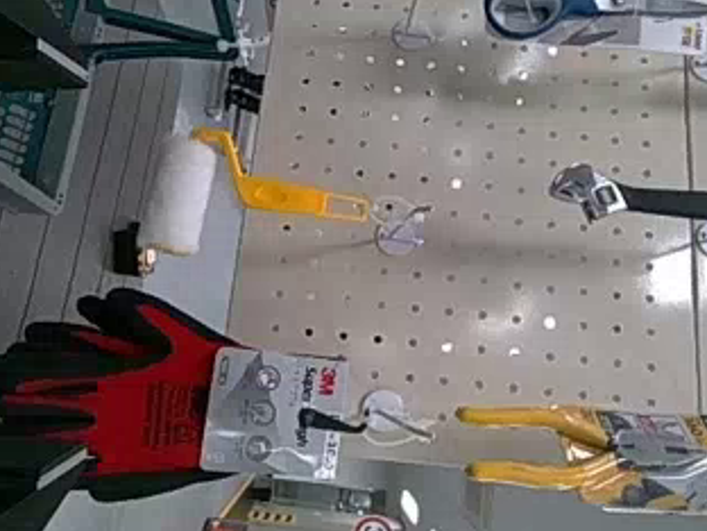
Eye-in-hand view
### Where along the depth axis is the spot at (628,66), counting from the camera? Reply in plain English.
From the look of it, the spot at (628,66) is 18.8 in from the camera.

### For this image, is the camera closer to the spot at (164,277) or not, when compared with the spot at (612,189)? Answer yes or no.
No.

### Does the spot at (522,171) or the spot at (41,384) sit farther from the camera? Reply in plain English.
Ranking the spot at (522,171) and the spot at (41,384) by depth, the farther comes out as the spot at (522,171).

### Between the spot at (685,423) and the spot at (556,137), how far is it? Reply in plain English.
The real-world distance between the spot at (556,137) and the spot at (685,423) is approximately 10.1 in.

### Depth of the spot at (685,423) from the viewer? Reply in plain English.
Relative to the camera, the spot at (685,423) sits at a depth of 13.9 in.

